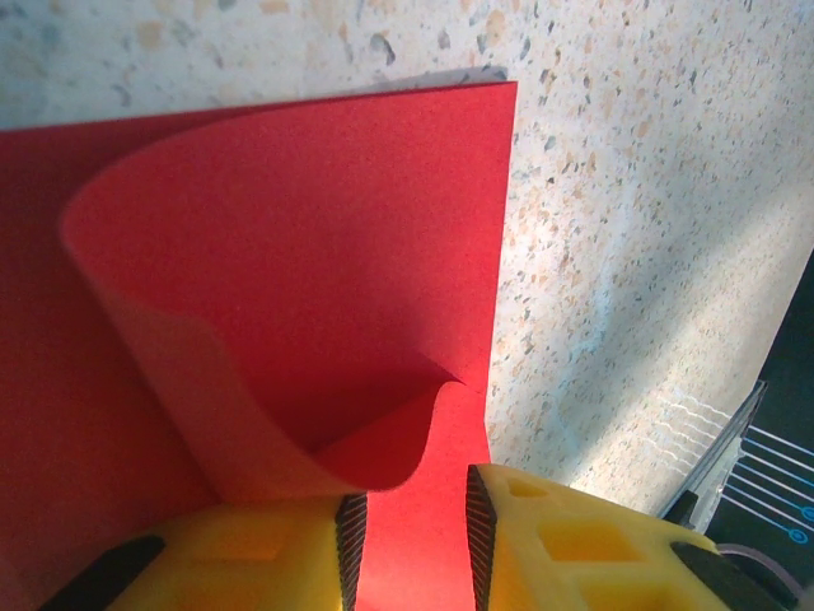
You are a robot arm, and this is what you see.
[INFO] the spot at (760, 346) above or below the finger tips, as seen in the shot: above
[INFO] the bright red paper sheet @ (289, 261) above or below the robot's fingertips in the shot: above
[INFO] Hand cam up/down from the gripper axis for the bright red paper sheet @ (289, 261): up
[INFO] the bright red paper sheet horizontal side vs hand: left
